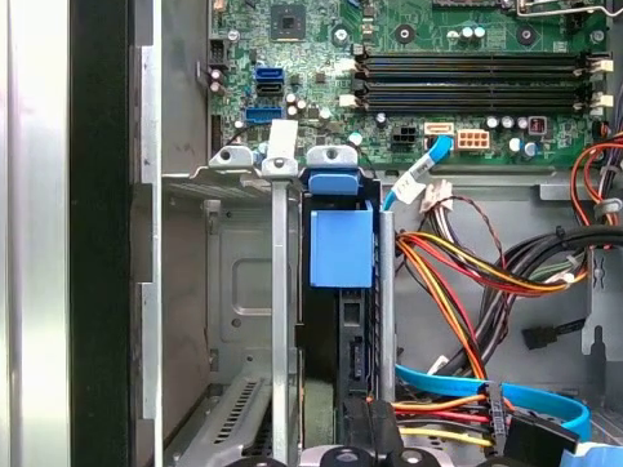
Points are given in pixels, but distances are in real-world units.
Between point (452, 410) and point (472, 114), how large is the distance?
19.2 centimetres

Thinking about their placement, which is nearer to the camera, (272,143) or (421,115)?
(272,143)

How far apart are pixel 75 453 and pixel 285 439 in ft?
0.222

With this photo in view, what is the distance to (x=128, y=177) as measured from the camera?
0.163 m

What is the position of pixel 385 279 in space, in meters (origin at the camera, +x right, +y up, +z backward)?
(0.027, -0.017, -0.185)

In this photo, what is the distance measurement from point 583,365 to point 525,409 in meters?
0.158

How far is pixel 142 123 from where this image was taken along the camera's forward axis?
0.168 meters

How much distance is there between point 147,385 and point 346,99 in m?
0.194

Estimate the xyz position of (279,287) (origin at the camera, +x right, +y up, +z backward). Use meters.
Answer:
(-0.011, -0.019, -0.180)

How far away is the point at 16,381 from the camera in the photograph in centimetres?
16.5

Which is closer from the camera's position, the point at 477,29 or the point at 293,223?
the point at 293,223

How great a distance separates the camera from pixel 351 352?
0.181 metres

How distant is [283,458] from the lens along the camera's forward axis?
0.588 feet

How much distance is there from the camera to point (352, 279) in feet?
0.575

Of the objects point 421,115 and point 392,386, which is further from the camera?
point 421,115

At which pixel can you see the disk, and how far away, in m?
[355,337], 0.182 m

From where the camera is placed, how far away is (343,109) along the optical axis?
314 millimetres

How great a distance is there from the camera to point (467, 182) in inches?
12.60
